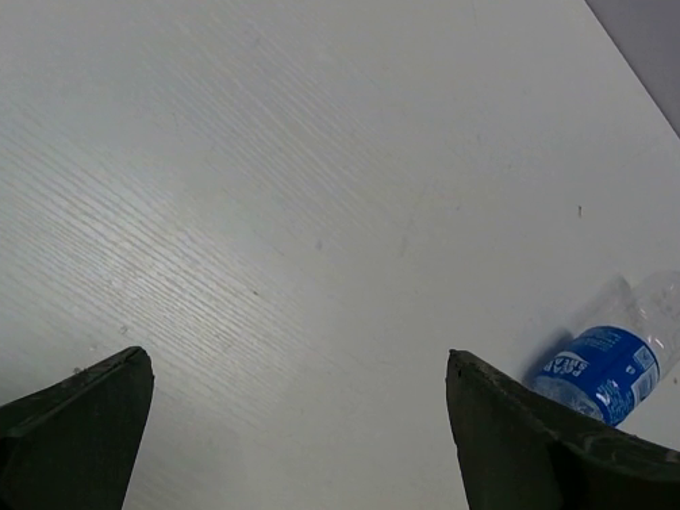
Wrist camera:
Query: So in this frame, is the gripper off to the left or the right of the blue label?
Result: left
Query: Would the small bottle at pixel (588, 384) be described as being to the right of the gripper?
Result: yes
